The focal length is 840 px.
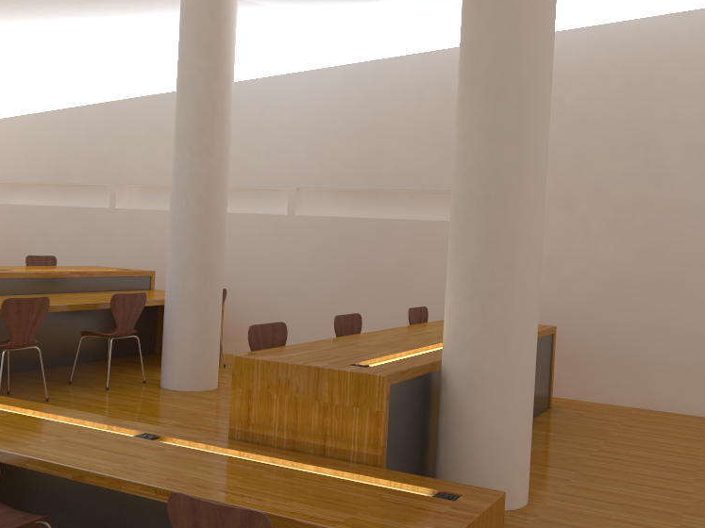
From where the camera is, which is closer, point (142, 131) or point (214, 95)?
point (214, 95)

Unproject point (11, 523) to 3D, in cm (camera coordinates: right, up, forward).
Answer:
(-130, -99, 317)

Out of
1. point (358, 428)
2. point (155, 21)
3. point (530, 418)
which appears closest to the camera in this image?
point (358, 428)

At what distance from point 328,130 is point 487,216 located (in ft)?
13.7

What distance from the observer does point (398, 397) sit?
362cm

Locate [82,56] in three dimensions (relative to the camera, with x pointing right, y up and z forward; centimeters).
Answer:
(-300, 231, 917)

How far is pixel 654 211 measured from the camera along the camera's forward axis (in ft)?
21.2

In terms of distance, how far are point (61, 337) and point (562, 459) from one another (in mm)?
4141

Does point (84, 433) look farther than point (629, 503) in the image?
No

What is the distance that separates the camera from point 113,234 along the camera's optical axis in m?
8.81

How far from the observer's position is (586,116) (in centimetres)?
668

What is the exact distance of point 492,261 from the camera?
370 centimetres

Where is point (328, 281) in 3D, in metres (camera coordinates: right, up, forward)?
(-0.22, -0.16, 7.68)

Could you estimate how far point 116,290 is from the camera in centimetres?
744

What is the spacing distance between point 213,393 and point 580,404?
282cm

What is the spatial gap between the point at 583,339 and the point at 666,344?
24.0 inches

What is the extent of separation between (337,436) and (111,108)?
6304mm

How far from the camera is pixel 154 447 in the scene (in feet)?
11.6

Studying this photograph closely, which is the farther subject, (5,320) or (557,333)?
(557,333)

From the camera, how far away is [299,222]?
7819 millimetres

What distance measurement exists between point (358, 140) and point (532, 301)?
13.3ft

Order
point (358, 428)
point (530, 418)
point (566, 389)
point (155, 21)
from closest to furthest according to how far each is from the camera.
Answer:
point (358, 428)
point (530, 418)
point (566, 389)
point (155, 21)

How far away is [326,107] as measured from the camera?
7.70 meters
